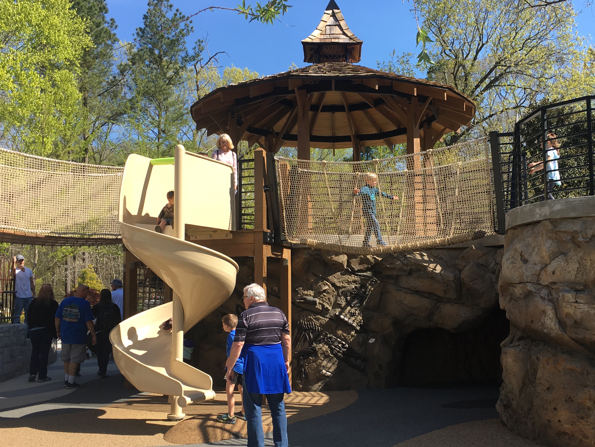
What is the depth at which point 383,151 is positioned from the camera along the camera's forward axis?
2697 cm

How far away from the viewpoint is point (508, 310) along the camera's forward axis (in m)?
7.14

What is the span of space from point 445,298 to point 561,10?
15.5 meters

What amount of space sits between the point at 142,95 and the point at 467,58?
51.7 feet

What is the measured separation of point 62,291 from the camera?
93.6 ft

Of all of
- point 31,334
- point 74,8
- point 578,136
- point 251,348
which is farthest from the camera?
point 74,8

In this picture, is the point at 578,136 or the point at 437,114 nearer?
the point at 578,136

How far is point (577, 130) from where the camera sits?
10.0 m

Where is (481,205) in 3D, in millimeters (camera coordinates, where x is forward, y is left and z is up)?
(8032, -2639, 258)

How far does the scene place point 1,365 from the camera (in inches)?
467

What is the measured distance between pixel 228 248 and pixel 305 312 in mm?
2082

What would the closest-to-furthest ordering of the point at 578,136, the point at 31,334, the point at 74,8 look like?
the point at 578,136
the point at 31,334
the point at 74,8

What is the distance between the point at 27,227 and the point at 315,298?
4.92 m

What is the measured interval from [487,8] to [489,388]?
18.1 meters

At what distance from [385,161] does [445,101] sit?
382cm

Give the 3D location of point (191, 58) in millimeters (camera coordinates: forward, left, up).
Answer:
(30660, 5488, 8608)

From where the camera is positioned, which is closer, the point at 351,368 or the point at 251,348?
the point at 251,348

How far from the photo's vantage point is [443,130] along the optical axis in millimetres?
13909

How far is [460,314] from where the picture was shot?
10.4 metres

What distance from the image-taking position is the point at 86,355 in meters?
11.1

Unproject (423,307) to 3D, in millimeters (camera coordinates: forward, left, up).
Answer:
(10453, -2344, -1555)

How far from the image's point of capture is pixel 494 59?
2373cm

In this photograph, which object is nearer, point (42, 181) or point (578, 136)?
point (578, 136)
